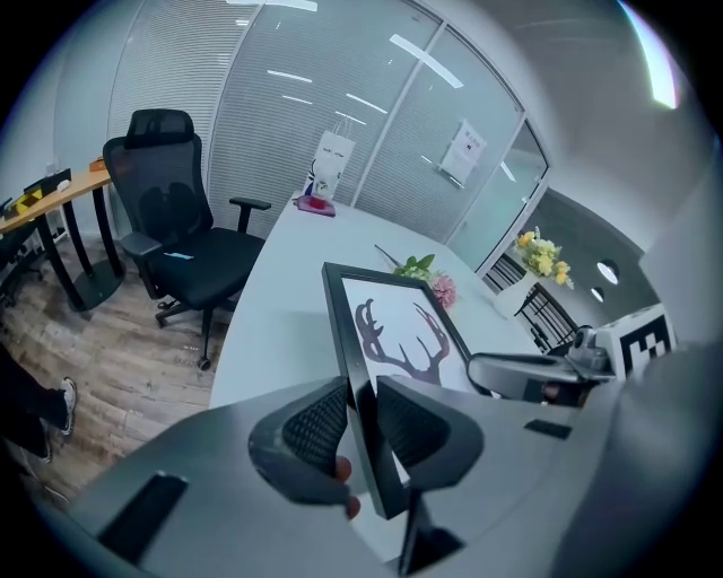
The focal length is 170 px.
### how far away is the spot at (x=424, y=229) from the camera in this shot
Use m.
Roughly 1.50 meters from the viewpoint.

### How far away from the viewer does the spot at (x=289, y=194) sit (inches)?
Looks like 42 inches.

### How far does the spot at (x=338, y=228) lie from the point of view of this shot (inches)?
It's 20 inches away.

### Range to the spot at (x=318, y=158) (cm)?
The spot at (x=318, y=158) sits about 54 centimeters away.

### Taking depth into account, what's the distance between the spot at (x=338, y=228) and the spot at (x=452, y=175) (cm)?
About 134 centimeters.

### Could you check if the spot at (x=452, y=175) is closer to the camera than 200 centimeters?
Yes

